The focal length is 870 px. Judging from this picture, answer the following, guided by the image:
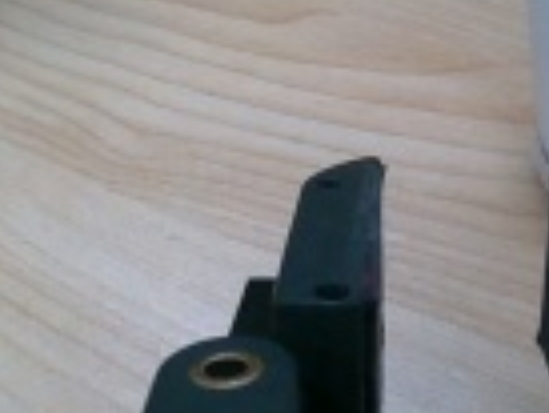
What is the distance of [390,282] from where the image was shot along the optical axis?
168 millimetres

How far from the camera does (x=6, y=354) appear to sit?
0.164m

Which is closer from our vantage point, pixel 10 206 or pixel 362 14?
pixel 10 206

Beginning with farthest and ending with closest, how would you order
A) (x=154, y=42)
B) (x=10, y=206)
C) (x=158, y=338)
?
(x=154, y=42) > (x=10, y=206) > (x=158, y=338)

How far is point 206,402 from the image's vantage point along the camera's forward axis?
0.068 meters

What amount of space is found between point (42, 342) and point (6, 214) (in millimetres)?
37

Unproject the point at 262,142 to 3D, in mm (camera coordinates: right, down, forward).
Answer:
(-2, -15, 203)

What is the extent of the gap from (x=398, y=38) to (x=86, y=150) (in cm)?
8.5

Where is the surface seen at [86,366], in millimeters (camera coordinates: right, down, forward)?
(-33, 28, 161)

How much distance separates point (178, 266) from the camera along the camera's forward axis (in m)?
0.176

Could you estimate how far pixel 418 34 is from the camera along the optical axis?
0.230 meters

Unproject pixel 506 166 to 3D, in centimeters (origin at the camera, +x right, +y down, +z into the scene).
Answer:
(5.2, -0.9, 19.0)

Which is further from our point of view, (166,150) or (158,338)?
(166,150)

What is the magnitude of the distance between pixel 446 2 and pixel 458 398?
0.432 feet

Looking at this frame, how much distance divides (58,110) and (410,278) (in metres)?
0.098

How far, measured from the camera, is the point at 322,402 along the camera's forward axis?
0.250 ft

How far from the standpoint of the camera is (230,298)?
0.553 feet

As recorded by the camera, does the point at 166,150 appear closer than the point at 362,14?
Yes

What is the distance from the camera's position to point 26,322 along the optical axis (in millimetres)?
169

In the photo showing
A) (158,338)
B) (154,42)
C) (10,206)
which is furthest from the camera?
(154,42)

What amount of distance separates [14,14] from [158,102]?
0.202 ft

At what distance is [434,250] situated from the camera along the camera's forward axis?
17.3 centimetres

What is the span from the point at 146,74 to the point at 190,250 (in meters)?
0.064
